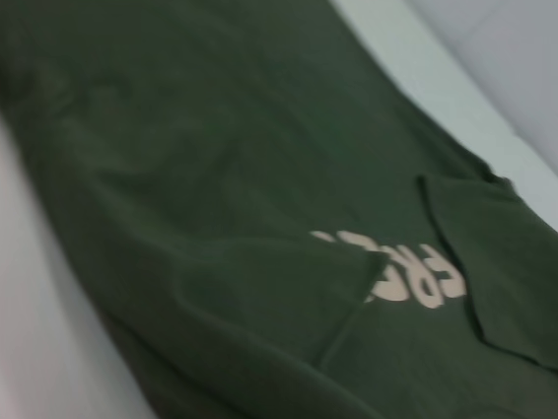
The shirt near <197, 177> appears at a camera distance of 12.7 inches.
The surface at <248, 98> appears at a camera distance of 17.2 inches.
The surface at <527, 247> appears at a camera distance of 20.3 inches.
